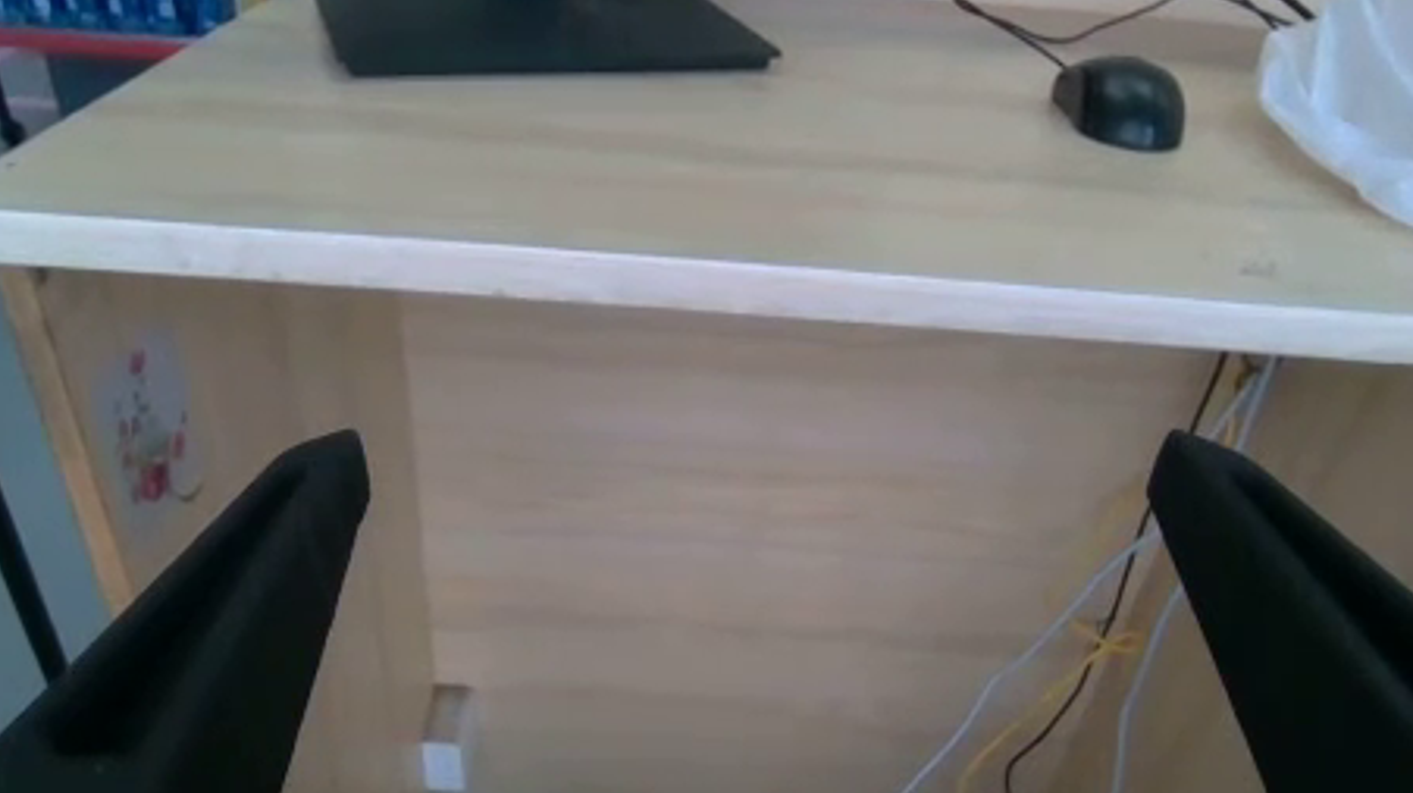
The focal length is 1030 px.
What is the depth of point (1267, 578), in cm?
10.8
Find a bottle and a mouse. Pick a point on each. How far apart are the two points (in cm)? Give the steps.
Bottle: at (89, 4), depth ≈ 169.0 cm
Mouse: at (1120, 98), depth ≈ 49.1 cm
Difference in the image plane ≈ 138.5 cm
Depth difference = 169.0 − 49.1 = 119.9 cm
Straight-line distance = √(difference in the image plane² + depth difference²) = √(138.5² + 119.9²) = 183.2 cm
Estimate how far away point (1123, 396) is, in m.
0.922
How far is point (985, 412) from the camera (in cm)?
93.3
